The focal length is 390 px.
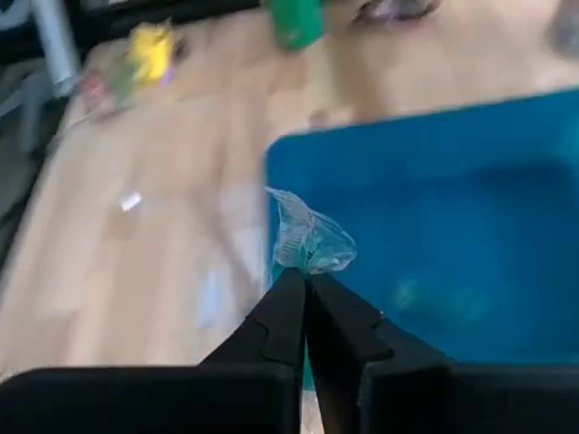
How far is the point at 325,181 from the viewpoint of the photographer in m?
0.35

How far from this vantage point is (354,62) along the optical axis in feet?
1.48

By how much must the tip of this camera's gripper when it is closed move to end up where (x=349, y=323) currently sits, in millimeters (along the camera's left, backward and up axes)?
(-6, 37, -1)

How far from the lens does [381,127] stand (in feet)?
1.01

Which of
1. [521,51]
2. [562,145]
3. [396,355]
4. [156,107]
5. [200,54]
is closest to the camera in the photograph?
[396,355]

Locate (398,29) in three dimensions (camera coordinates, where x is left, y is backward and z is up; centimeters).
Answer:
(-12.8, -46.5, 22.1)

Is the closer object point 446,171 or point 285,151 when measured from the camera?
point 285,151

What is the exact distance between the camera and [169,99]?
477 millimetres

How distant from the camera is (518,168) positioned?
338 millimetres

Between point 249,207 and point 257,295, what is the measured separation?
8.9 centimetres

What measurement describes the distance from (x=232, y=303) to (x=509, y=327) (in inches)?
8.00

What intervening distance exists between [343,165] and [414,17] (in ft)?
0.76

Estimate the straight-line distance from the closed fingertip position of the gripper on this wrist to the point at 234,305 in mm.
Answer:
221

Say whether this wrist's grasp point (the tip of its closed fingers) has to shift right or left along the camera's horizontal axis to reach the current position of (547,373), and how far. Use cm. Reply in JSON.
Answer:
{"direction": "right", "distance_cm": 1.8}

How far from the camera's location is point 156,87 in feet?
1.63

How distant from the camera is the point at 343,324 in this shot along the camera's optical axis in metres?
0.07

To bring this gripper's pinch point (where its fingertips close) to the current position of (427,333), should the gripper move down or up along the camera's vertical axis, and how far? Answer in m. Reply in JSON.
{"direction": "down", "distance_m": 0.064}

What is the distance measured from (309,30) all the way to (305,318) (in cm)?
44.2

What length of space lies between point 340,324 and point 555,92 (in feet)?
0.99

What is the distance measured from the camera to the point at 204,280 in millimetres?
335

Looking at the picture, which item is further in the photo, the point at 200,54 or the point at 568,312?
the point at 200,54

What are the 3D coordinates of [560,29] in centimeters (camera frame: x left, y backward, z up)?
(-25.5, -37.8, 17.7)

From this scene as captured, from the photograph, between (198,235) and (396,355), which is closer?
(396,355)

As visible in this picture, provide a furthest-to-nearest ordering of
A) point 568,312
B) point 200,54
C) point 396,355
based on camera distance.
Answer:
point 200,54 → point 568,312 → point 396,355

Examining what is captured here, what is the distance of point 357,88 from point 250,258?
223 millimetres

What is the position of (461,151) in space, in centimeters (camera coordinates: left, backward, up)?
(-14.1, -32.9, 5.4)

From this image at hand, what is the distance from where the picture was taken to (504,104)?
0.29 metres
